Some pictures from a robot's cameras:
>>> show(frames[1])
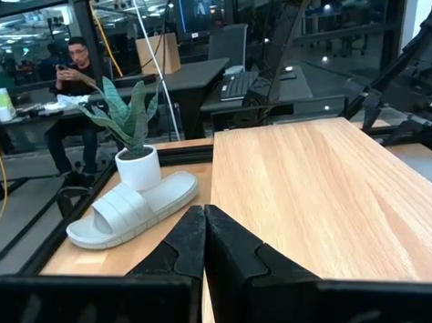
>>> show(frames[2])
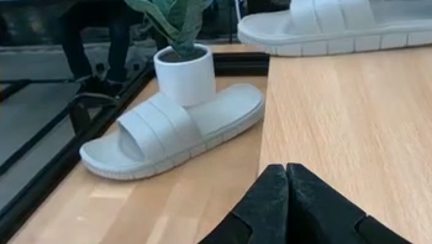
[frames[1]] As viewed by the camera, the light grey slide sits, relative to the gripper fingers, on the left.
